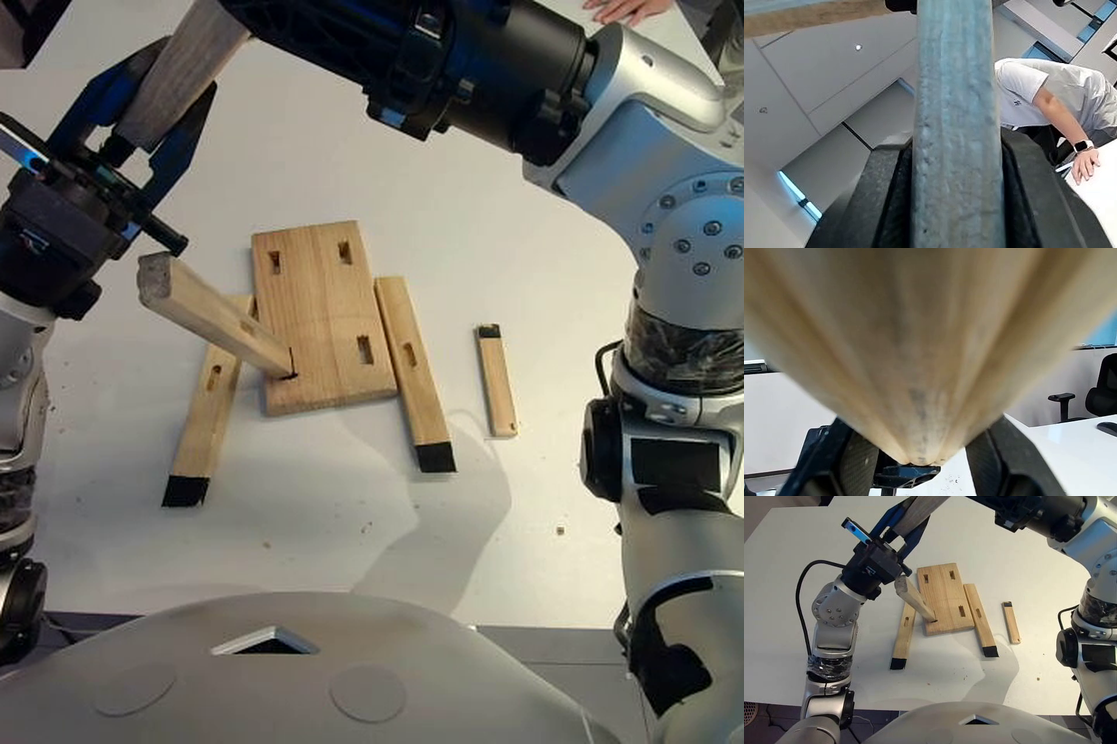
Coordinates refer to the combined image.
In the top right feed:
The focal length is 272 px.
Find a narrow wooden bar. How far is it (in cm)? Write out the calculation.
Pixel: (955, 109)
Opposite edges: (915, 116), (998, 116)
Apparent size = 998 - 915 = 83 px
True size ~ 2.2 cm
Depth = focal length * true size / apparent size = 272 * 2.2 / 83 = 7.2 cm
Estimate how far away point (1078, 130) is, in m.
1.01
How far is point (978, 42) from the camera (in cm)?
8.3
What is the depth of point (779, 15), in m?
0.11
